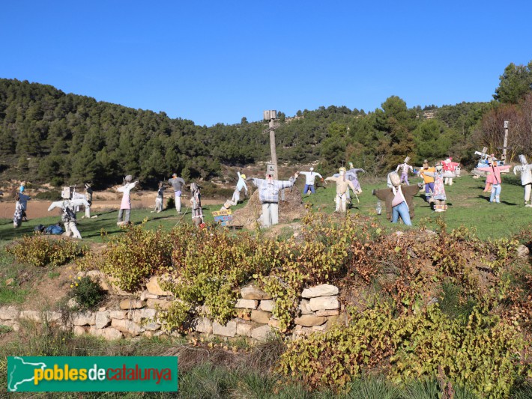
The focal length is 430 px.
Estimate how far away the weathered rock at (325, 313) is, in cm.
652.3
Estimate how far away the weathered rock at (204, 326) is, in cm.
727.3
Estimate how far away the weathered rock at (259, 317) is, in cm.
689.5
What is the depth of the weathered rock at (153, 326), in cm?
760.9
